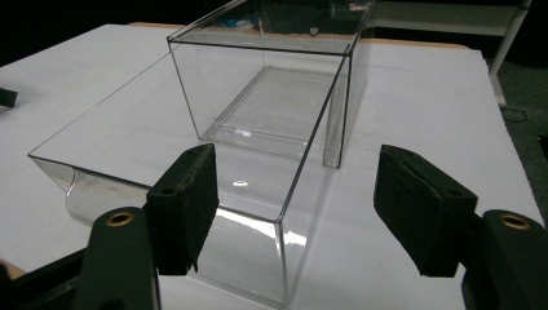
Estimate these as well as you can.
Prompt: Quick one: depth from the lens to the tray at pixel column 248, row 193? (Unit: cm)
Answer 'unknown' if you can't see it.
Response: Approximately 24.9 centimetres

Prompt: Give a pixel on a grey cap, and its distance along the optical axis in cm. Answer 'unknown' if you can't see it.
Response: unknown

